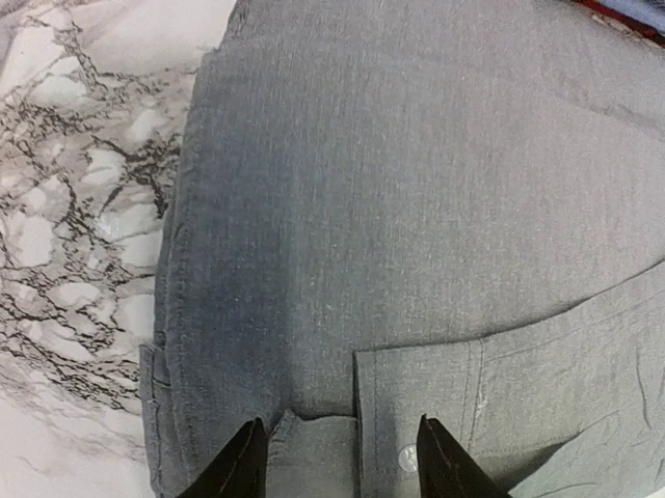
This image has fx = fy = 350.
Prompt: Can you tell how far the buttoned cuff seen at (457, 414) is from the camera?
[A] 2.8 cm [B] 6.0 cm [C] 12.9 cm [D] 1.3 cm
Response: [C]

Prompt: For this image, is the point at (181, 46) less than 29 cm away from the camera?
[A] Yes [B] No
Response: [A]

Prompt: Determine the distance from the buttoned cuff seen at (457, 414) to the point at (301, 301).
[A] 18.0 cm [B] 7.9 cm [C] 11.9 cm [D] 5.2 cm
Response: [B]

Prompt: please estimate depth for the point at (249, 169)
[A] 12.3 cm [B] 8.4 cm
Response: [A]

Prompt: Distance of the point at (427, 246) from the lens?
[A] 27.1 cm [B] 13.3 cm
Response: [B]

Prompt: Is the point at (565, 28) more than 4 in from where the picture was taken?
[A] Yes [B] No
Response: [A]

